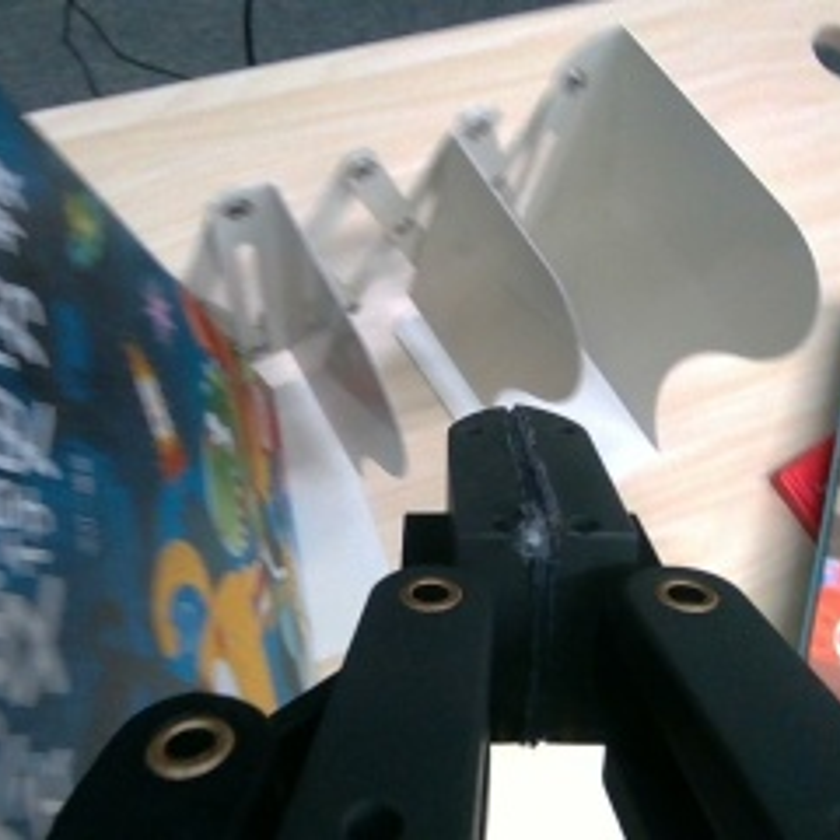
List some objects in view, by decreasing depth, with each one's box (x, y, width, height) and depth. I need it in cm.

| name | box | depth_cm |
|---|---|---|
| red object | [770, 438, 66, 101] | 40.9 |
| white metal bookend | [189, 186, 217, 290] | 29.4 |

